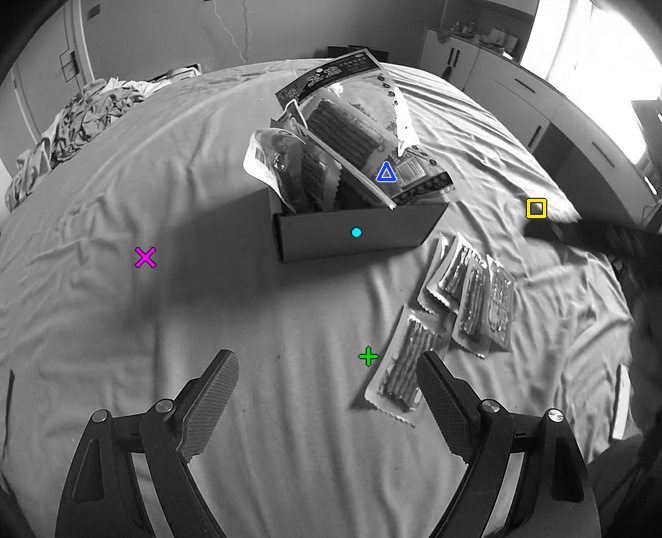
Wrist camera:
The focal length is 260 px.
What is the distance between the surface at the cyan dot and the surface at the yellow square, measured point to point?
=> 39.7 cm
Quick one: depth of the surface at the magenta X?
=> 25.4 cm
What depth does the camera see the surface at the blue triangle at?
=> 23.2 cm
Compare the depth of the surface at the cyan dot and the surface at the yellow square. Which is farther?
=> The surface at the yellow square
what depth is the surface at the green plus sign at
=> 23.2 cm
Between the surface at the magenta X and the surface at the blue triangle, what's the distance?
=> 29.3 cm
